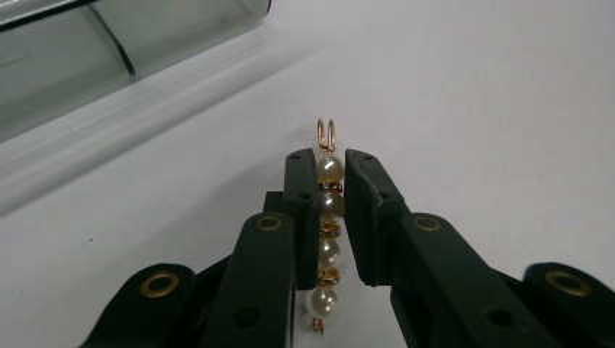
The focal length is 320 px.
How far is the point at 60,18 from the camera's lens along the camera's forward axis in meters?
0.123

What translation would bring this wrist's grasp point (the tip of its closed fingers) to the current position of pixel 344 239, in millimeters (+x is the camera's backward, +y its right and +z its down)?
(6, 2, 20)

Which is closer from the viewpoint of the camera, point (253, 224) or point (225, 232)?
point (253, 224)

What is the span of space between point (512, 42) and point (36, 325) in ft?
0.796

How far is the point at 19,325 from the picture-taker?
3.72 inches

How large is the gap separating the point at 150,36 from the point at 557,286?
0.498ft

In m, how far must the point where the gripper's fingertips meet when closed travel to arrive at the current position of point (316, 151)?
0.020

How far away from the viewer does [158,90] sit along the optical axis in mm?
124

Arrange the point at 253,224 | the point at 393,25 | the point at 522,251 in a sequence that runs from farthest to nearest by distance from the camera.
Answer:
the point at 393,25 > the point at 522,251 > the point at 253,224

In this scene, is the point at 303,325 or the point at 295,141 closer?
the point at 303,325

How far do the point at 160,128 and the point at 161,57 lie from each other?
0.029m

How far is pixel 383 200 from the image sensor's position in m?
0.079

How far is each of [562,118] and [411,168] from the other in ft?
0.320

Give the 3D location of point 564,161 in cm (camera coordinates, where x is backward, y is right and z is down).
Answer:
(-15.7, 12.9, -0.6)

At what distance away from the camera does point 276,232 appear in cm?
7.1

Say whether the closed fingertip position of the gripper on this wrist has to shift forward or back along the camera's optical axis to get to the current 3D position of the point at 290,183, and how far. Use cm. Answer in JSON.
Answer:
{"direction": "back", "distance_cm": 2.4}

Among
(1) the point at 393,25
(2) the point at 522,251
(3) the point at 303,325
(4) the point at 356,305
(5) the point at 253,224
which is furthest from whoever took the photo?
(1) the point at 393,25

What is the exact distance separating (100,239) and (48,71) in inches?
2.59

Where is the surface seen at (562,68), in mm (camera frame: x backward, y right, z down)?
(-176, 143, -59)

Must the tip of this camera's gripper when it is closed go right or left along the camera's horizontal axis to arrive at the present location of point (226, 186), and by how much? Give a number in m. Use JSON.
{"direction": "left", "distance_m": 0.040}

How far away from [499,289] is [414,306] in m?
0.020

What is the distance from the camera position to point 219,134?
0.124m

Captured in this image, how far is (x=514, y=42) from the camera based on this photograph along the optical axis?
0.174 meters

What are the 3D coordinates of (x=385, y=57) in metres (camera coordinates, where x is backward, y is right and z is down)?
(-0.152, 0.037, -0.057)

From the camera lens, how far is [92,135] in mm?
114

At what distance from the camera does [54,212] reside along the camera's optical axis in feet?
0.344
